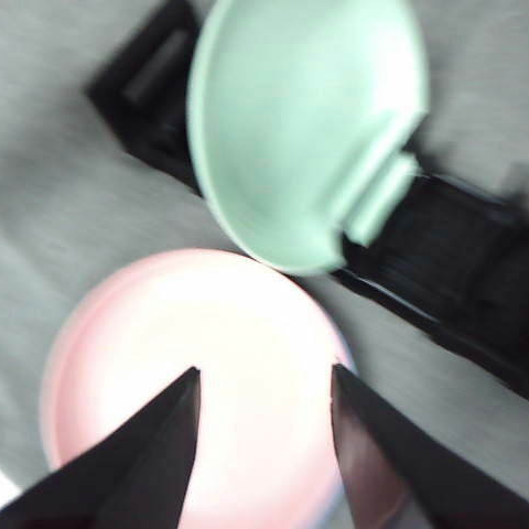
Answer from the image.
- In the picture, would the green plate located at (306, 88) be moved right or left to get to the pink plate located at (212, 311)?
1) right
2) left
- 2) left
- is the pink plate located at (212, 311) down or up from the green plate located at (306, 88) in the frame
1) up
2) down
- 2) down
